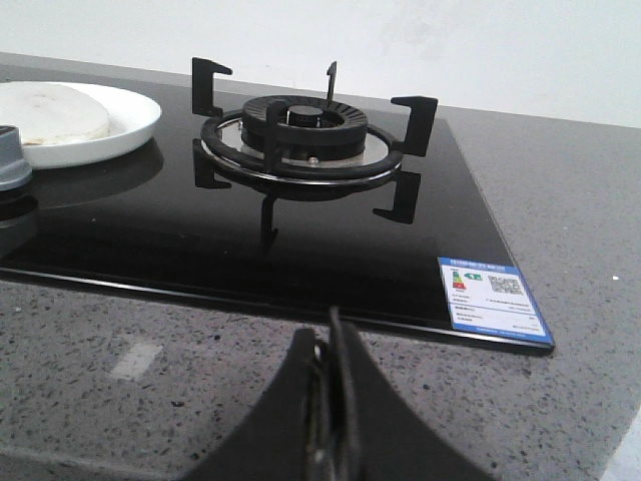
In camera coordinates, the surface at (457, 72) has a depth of 26.3 in.
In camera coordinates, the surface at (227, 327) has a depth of 8.9 in.
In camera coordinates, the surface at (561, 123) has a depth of 26.2 in.
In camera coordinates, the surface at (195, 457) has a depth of 6.6 in.
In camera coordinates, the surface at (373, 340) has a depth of 9.0 in.
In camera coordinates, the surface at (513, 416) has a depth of 7.8 in.
